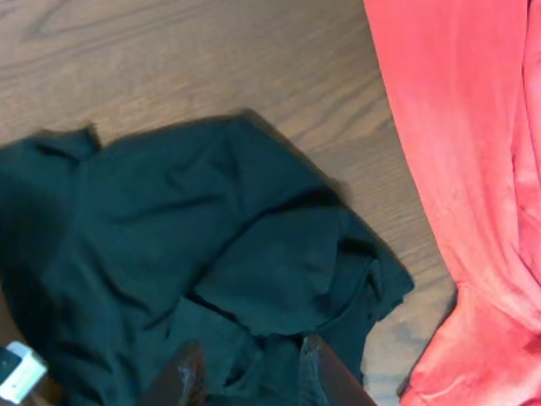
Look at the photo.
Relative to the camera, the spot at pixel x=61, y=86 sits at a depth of 0.50 metres.
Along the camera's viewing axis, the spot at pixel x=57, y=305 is 0.46 metres out.
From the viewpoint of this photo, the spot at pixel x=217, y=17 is 0.49 metres away.
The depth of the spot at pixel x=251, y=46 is 0.48 metres.
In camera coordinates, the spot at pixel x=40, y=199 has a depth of 0.48 metres.
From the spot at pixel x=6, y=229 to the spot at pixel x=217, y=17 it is 0.33 metres.
